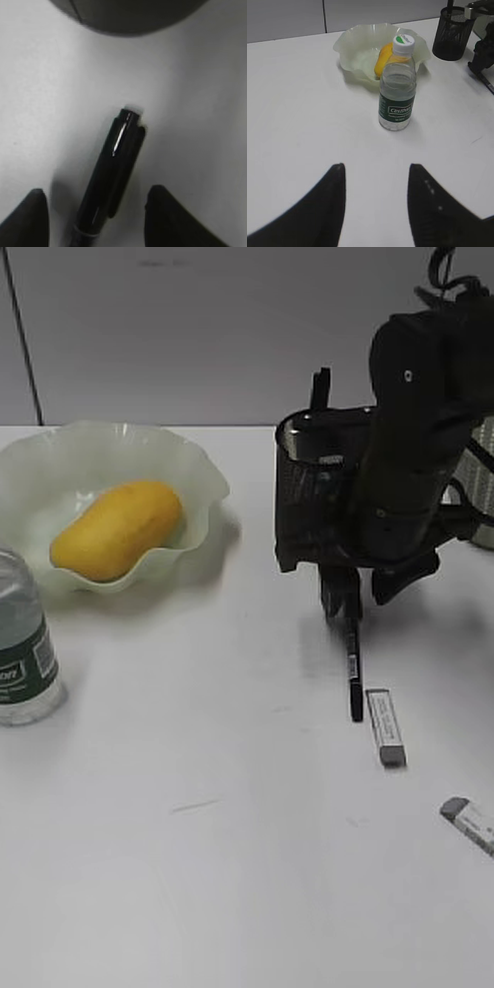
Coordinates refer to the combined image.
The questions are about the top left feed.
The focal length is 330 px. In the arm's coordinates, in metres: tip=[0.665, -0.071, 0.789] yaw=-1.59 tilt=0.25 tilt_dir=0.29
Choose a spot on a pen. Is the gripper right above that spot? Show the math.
Pen: pixel (98, 198)
Going straight down, the gripper lands at: (98, 210)
Error right in the picture ≈ 0.000 m
Error up in the picture ≈ 0.005 m
Picture right, in the arm's axes = (cos(yaw), sin(yaw)) = (cos(-1.59), sin(-1.59)) = (-0.019, -1.000)
Picture up, in the arm's axes = (-sin(yaw), cos(yaw)) = (1.000, -0.019)
Move = error right × picture right + error up × picture up = 0.000 × (-0.019, -1.000) + 0.005 × (1.000, -0.019) = (0.005, 0.000) m
Goal = tip + move = (0.665, -0.071) + (0.005, 0.000) = (0.670, -0.071) m
Length of the move = √(0.005² + 0.000²) = 0.005 m
Lined up (within 0.02 m)? 0.005 < 0.02, so yes
